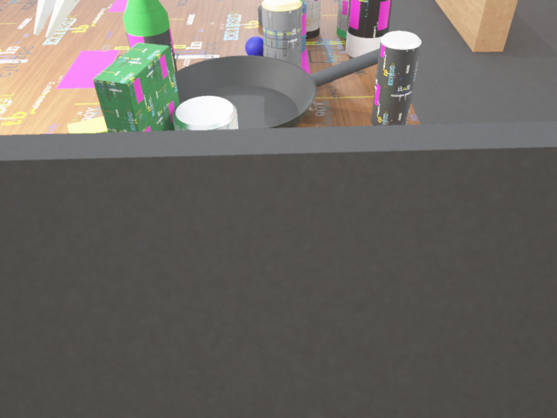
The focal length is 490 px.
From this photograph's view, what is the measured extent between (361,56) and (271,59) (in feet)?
0.48

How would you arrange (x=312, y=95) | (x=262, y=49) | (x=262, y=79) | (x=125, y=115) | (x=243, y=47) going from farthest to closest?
(x=243, y=47)
(x=262, y=49)
(x=262, y=79)
(x=312, y=95)
(x=125, y=115)

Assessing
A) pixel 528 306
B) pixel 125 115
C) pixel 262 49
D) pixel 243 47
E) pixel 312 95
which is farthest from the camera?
pixel 243 47

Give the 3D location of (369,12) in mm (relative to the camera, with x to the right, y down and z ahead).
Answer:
(158, -340, 856)

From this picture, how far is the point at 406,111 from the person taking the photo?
2.308 feet

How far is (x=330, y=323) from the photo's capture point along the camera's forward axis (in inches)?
11.25

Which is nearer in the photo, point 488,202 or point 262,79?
point 488,202

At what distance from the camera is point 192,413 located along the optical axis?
35.5cm

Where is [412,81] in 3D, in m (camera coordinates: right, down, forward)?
(0.184, -0.174, 0.676)

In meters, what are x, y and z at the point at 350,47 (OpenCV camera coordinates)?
(0.134, -0.299, 0.915)

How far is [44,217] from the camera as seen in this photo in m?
0.23

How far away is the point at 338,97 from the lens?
0.81m

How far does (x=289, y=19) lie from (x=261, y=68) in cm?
9.0

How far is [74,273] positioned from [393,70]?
0.53 m

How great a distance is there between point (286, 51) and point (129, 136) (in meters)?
0.65

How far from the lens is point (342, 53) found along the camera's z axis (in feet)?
3.06

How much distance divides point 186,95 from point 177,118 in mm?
255

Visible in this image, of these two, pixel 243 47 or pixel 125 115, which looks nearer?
pixel 125 115

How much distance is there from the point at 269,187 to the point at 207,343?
12.6cm

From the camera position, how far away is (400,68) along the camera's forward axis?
2.145ft

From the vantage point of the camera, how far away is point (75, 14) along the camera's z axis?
3.664ft

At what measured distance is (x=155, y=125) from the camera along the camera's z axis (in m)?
0.55

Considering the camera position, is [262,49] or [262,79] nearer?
[262,79]
